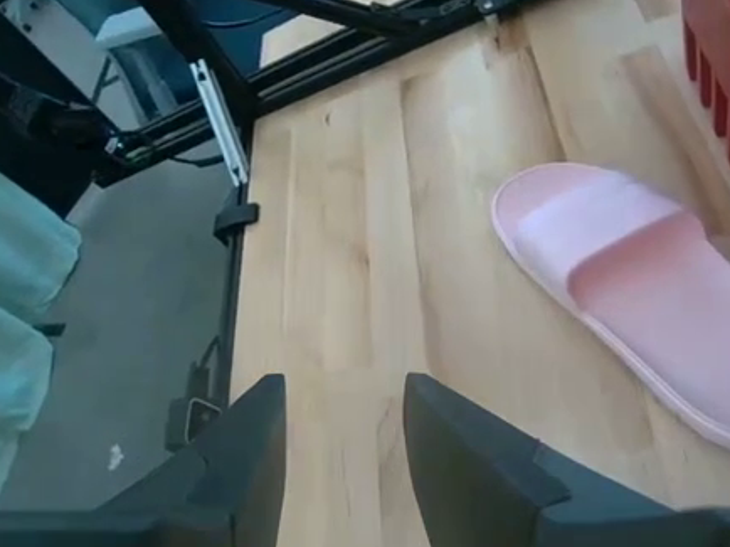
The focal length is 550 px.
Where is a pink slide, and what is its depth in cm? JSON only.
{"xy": [609, 244], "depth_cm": 34.9}
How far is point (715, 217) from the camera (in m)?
0.38
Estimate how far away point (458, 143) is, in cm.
53.3
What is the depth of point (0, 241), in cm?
216.5
